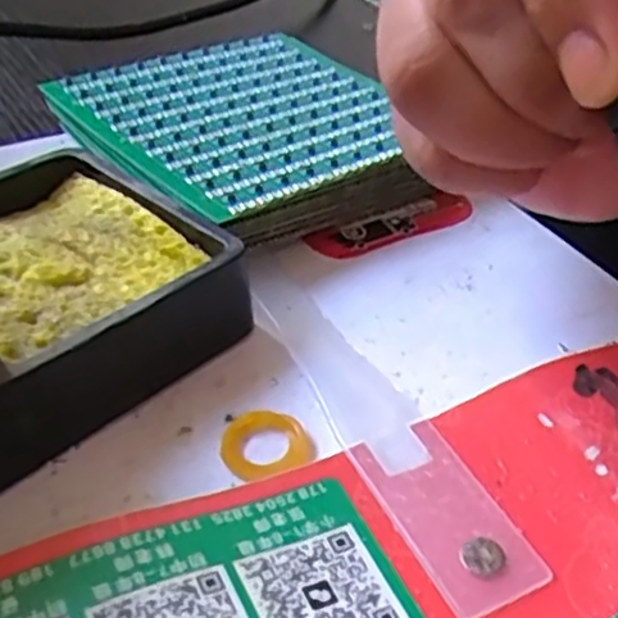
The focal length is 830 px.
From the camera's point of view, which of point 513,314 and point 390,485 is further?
point 513,314

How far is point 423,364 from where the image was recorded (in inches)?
7.73

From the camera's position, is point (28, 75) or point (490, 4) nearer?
point (490, 4)

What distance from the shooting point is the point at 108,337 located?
0.563ft

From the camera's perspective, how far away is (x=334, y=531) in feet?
0.51

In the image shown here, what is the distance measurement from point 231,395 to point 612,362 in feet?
0.29

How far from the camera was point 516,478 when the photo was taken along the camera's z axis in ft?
0.55

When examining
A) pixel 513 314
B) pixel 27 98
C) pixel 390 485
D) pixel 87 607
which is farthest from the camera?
pixel 27 98

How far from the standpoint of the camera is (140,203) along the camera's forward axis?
0.21 metres

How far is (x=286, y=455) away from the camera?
173 millimetres

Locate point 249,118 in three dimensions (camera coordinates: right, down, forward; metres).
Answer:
(-0.018, -0.058, 0.256)

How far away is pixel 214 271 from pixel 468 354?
6.4cm

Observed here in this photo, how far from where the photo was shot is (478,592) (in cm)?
14.7

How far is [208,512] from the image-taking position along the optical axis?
15.6 centimetres

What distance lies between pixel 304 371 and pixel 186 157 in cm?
7.6

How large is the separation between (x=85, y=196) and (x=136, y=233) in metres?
0.02

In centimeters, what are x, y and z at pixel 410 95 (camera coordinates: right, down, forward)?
(1.9, -3.9, 15.5)

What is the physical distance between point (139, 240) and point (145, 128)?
56mm

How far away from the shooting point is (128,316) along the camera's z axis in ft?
0.57

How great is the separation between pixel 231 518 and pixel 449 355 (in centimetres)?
7.1

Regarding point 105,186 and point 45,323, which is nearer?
point 45,323

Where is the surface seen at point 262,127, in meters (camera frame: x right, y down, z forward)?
(-0.014, -0.054, 0.252)

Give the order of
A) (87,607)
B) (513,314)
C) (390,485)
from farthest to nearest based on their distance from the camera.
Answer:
(513,314)
(390,485)
(87,607)
